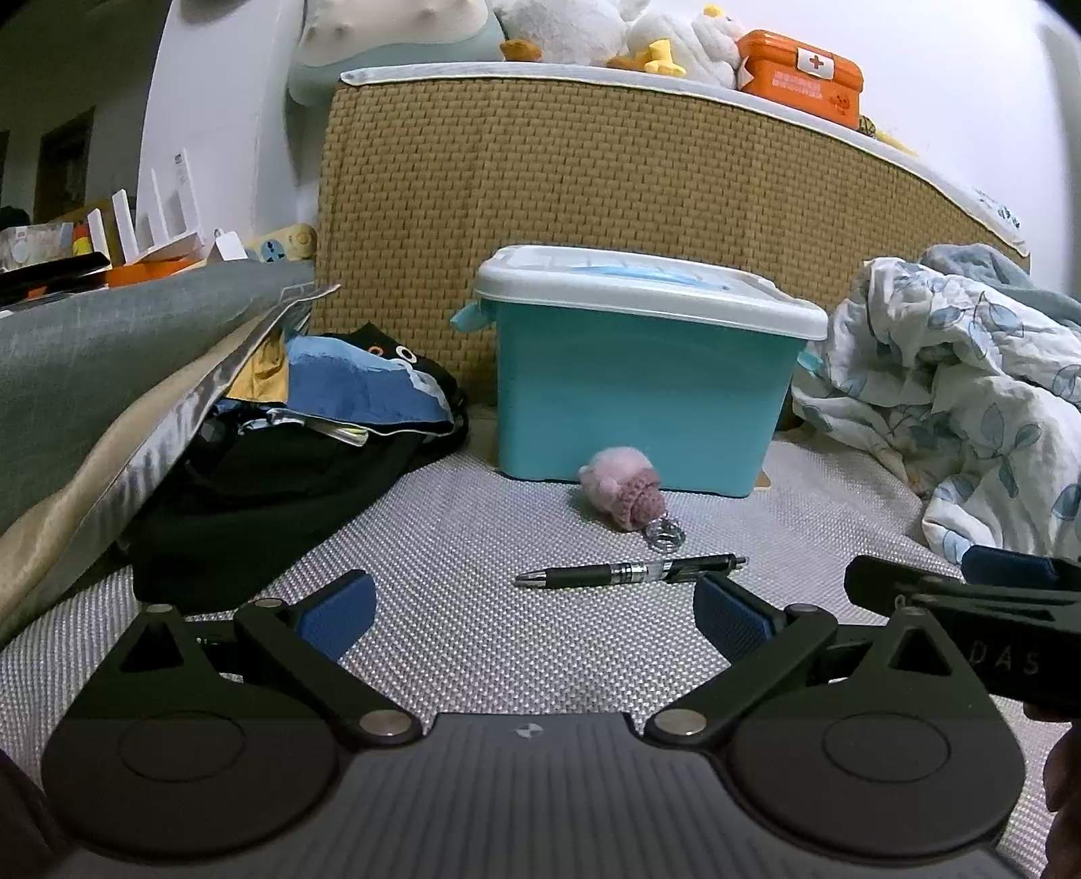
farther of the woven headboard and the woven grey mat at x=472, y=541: The woven headboard
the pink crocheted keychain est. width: 4.1cm
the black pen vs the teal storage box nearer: The black pen
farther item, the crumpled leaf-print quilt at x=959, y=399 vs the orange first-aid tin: The orange first-aid tin
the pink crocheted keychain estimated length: 8.4cm
